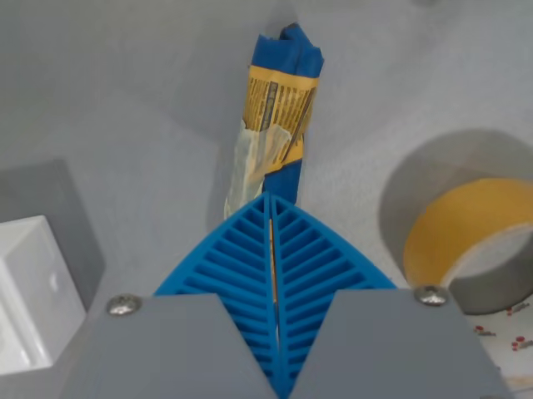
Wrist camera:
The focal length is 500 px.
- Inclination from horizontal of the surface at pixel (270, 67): 51°
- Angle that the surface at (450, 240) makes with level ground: 89°
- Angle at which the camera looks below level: 67°
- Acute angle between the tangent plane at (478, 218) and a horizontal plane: 89°
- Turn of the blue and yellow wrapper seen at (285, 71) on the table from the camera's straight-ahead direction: 5°
